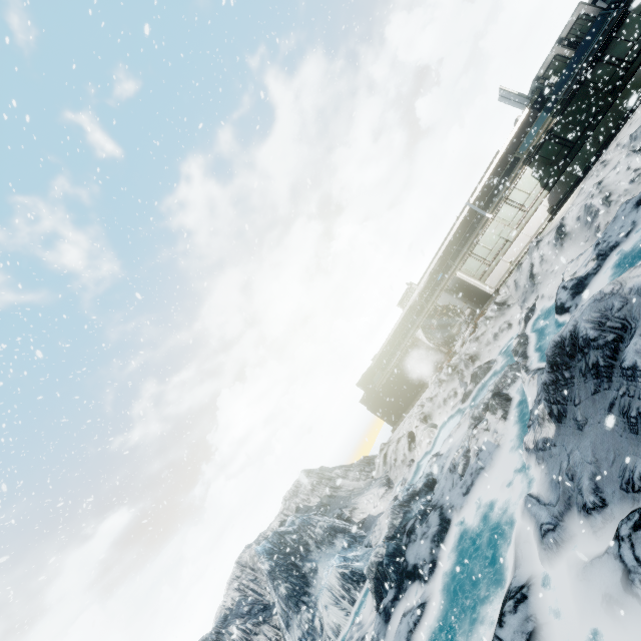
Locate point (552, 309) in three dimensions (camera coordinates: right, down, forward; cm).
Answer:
(1007, -46, 1392)

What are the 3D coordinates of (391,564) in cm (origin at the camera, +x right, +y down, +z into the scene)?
(254, 876, 1151)

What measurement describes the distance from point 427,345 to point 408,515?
43.9 feet

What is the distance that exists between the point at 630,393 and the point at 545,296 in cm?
1083

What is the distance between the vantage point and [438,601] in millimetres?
8969

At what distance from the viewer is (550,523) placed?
6.50 metres

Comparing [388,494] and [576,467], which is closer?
[576,467]

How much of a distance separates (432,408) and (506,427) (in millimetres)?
9694

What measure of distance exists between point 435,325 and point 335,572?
2399 cm

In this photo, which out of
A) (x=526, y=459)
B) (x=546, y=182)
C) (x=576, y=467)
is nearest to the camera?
(x=576, y=467)

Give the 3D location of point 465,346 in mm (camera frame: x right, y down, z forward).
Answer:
(9680, 1708, 21438)

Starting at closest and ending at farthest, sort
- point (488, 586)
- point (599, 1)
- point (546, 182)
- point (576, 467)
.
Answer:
1. point (576, 467)
2. point (488, 586)
3. point (546, 182)
4. point (599, 1)

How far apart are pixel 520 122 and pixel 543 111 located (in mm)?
2289

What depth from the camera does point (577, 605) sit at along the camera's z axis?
5281 mm

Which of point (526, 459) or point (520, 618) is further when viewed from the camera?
point (526, 459)

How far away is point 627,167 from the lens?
12.8 metres

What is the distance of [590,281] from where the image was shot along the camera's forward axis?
37.8ft

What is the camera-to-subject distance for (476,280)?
70.6ft

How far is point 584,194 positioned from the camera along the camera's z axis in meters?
15.6

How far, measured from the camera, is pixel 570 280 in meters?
12.3

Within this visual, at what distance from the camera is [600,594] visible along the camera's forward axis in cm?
499

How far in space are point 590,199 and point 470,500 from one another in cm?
1355

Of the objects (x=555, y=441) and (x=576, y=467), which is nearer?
(x=576, y=467)
